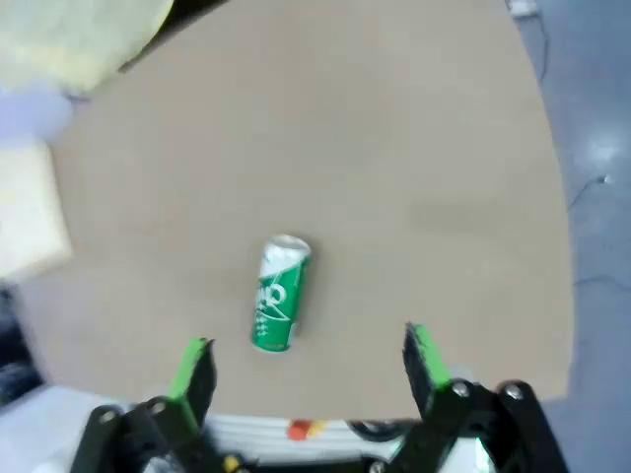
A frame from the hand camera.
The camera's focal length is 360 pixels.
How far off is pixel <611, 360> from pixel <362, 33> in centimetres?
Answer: 94.5
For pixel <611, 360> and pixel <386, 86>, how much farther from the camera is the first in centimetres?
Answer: 30.0
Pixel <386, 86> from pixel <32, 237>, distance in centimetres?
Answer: 64.5
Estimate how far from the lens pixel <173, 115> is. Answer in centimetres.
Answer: 44.5
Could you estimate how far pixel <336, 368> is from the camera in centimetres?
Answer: 44.0
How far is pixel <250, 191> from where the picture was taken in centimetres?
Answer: 42.7
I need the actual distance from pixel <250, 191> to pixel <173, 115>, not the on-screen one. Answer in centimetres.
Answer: 16.5
